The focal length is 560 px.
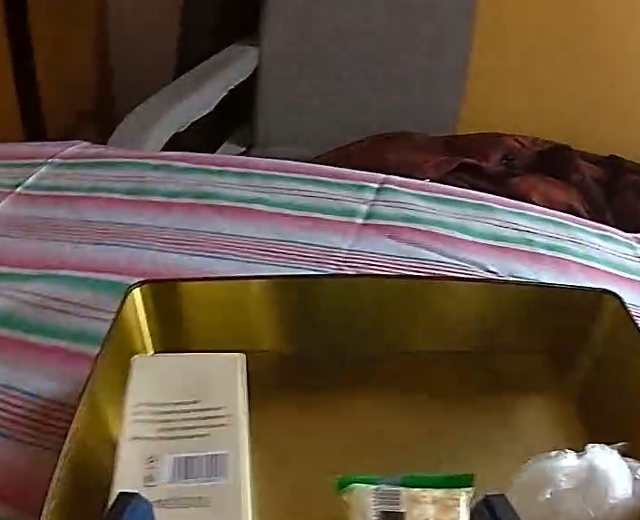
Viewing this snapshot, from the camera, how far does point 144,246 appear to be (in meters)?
0.410

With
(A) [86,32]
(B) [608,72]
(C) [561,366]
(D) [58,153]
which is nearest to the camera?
(C) [561,366]

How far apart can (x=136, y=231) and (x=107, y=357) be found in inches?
7.91

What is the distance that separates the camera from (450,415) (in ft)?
0.925

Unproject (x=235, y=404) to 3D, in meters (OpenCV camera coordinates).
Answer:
(-0.034, 0.058, 0.217)

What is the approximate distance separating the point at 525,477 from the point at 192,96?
0.701m

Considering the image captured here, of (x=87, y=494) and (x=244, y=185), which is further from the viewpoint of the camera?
(x=244, y=185)

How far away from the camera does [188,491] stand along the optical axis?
0.182m

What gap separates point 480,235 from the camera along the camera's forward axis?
1.433 ft

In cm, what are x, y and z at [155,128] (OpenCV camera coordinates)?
(-20.8, -17.5, 68.5)

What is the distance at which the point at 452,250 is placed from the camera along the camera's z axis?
16.41 inches

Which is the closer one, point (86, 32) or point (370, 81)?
point (370, 81)

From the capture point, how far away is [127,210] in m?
0.457

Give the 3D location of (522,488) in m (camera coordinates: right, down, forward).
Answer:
(0.089, 0.097, 0.216)

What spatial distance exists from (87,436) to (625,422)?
0.272m

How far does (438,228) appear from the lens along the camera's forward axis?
17.43 inches

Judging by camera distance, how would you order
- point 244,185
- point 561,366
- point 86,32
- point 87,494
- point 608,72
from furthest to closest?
point 86,32
point 608,72
point 244,185
point 561,366
point 87,494

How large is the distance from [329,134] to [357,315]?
77.4cm

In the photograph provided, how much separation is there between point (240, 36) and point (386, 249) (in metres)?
0.818

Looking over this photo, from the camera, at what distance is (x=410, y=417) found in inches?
11.06

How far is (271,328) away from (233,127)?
85.0 cm

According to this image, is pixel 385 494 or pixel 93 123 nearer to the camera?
pixel 385 494

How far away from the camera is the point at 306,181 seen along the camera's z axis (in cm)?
50.2
